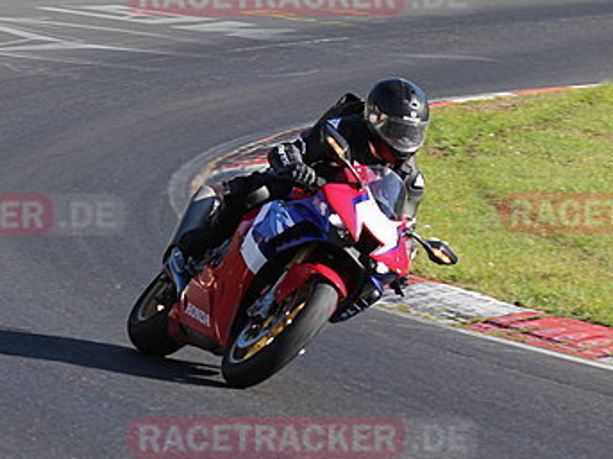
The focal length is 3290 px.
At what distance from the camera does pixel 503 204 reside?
97.8ft

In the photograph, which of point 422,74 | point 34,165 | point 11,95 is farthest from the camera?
point 422,74

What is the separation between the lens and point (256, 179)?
17628mm

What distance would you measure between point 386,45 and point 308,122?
10671 millimetres

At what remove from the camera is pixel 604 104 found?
1596 inches

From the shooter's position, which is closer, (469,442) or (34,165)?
(469,442)

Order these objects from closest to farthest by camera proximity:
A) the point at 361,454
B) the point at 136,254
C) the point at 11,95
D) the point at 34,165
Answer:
the point at 361,454 → the point at 136,254 → the point at 34,165 → the point at 11,95

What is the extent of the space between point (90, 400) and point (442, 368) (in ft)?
10.2

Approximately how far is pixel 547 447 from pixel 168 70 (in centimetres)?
2504

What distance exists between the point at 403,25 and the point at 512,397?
32901mm

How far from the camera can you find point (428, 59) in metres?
45.3

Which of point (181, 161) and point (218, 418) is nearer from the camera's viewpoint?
point (218, 418)

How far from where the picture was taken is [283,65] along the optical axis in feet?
142

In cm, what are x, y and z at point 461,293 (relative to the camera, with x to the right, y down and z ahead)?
(111, 46, 2340)

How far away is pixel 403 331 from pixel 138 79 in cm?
1885

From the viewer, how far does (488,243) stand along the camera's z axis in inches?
1049

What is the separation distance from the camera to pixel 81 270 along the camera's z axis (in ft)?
75.5

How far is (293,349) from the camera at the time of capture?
16527 mm

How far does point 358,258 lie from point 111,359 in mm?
2714

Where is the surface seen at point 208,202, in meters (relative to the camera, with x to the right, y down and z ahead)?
(-0.55, -0.15, 18.28)

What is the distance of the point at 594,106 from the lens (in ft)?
132

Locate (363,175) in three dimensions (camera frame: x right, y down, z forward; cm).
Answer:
(29, -28, 1686)

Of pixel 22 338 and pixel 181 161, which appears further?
pixel 181 161
